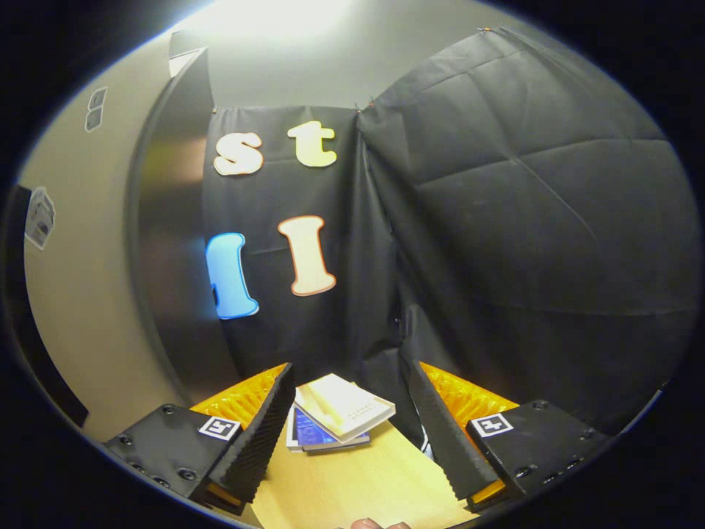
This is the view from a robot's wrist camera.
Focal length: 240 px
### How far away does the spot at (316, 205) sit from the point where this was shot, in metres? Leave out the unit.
0.843

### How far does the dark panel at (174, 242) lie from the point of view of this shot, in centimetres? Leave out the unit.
29.6

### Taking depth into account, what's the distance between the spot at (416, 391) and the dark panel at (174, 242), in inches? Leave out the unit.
15.4

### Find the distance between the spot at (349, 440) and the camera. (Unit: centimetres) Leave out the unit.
37.8

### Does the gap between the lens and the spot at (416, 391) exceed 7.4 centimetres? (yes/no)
yes

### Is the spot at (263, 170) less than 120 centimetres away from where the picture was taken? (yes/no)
yes

